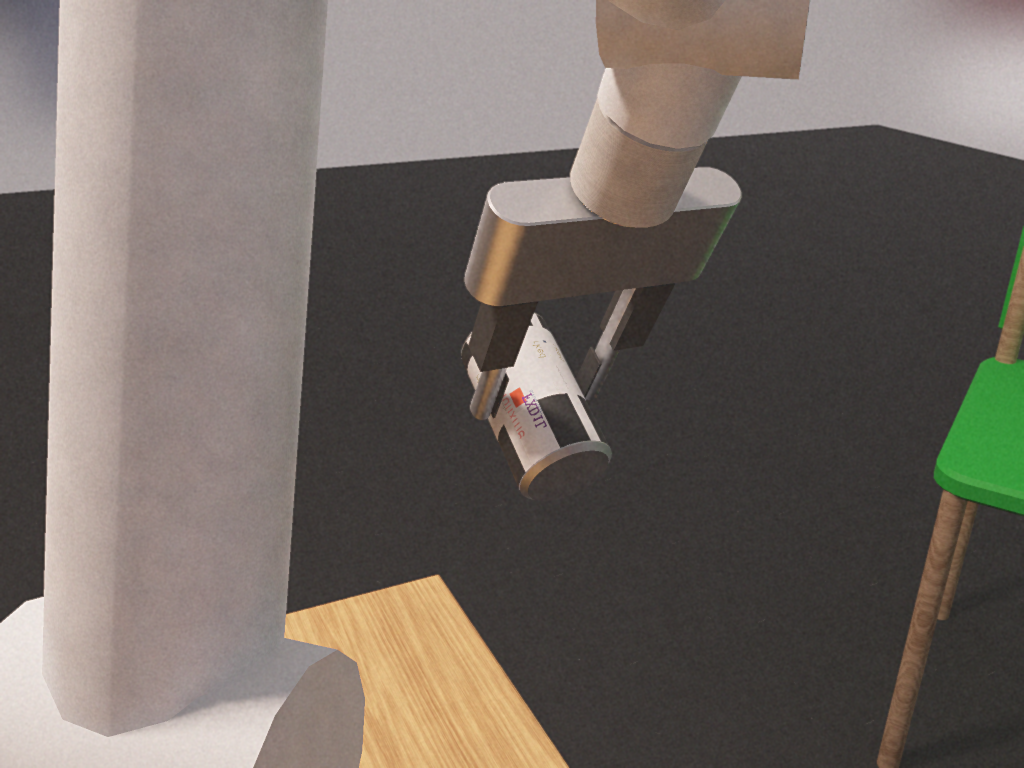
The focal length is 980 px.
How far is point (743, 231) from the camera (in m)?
3.64
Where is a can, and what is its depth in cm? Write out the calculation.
Location: (545, 421)
Edge pixels: (495, 434), (580, 390)
Apparent size = sqrt((580 - 495)^2 + (434 - 390)^2) = 96 px
Real size ≈ 6.4 cm
Distance = focal length * real size / apparent size = 980 * 6.4 / 96 = 65.3 cm
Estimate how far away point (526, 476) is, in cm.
63.0
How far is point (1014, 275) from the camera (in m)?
1.38
